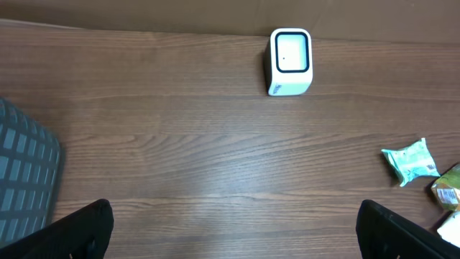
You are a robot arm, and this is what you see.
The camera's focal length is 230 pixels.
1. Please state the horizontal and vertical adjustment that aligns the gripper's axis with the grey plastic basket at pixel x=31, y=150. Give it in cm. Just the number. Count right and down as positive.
-28.4, 9.8
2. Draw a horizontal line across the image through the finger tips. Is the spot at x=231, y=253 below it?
yes
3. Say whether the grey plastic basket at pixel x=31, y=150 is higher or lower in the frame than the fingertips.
higher
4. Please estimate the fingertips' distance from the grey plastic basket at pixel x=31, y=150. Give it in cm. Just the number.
36.6
